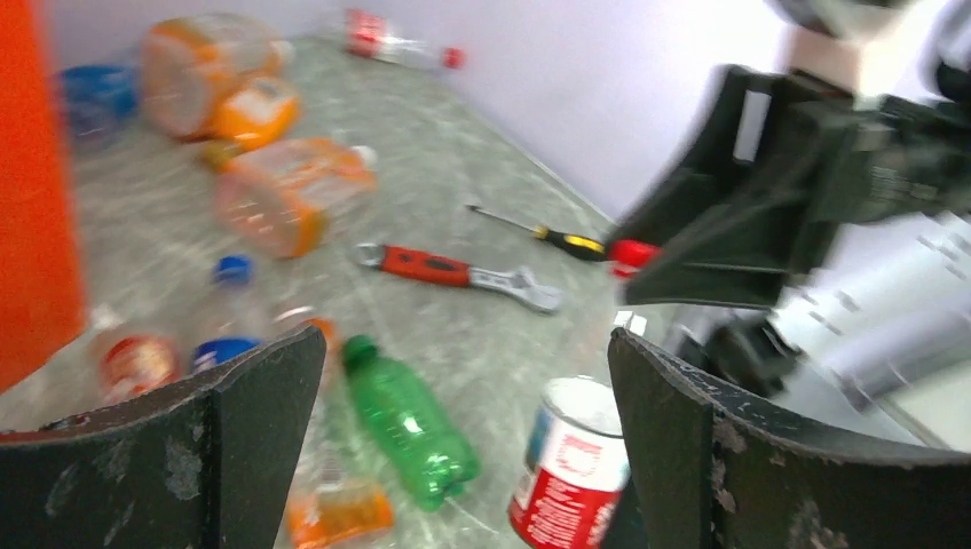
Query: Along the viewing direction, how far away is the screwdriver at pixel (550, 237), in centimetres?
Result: 67.3
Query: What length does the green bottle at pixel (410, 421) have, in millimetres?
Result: 160
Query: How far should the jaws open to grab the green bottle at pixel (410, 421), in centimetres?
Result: 6.0
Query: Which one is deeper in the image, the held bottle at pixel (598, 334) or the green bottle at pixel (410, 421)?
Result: held bottle
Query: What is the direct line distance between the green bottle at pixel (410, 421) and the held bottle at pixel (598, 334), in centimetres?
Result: 30.5
